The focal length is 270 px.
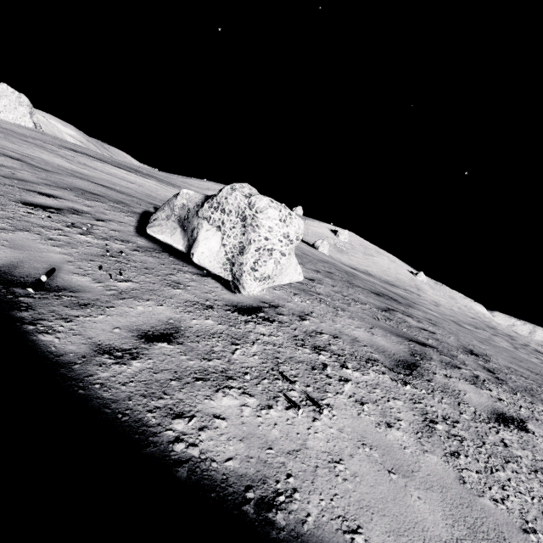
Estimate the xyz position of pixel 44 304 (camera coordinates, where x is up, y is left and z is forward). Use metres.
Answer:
(-0.26, 1.79, 2.14)

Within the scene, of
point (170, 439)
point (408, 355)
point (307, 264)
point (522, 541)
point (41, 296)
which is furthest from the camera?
point (307, 264)

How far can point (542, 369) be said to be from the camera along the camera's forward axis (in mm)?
10711

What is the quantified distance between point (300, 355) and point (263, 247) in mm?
1285

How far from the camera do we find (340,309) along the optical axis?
205 inches

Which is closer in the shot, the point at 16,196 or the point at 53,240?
the point at 53,240

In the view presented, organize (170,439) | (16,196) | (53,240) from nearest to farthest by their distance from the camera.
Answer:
(170,439)
(53,240)
(16,196)

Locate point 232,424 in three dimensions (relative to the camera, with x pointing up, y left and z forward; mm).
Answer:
(-946, 244, 1677)

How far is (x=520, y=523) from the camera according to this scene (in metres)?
1.74

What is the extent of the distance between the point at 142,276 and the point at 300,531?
2946 mm

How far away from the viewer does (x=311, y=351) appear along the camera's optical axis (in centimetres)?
301

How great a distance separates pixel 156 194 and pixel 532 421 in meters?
15.4

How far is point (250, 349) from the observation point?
2598 mm

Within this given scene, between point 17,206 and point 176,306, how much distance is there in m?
3.52

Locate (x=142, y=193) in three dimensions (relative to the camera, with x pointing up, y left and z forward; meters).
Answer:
(3.42, 5.69, 11.95)

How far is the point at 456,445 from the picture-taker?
7.59 ft

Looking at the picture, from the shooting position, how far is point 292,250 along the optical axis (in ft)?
12.3

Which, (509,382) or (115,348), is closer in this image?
(115,348)

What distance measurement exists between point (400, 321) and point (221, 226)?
17.4 feet

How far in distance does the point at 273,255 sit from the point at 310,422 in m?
1.84

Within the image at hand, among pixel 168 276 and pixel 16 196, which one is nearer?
pixel 168 276

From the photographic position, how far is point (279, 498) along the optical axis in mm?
1352

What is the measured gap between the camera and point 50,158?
39.5 feet
